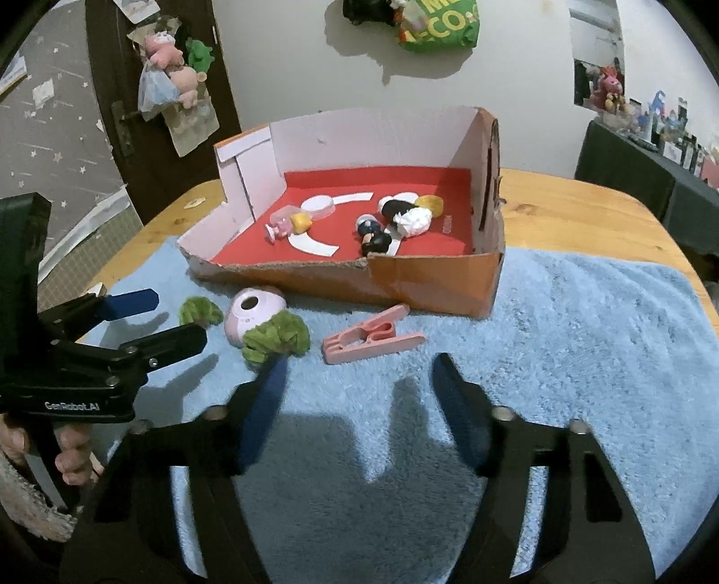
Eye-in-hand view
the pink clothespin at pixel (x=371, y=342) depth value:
0.164 m.
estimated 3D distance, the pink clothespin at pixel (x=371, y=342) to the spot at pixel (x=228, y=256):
0.193 m.
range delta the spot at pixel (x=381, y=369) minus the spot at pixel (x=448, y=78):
-0.742 m.
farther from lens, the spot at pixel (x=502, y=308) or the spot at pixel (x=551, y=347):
The spot at pixel (x=502, y=308).
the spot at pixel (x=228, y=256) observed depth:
0.273 m.
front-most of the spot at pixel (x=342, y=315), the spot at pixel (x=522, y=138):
The spot at pixel (x=342, y=315).
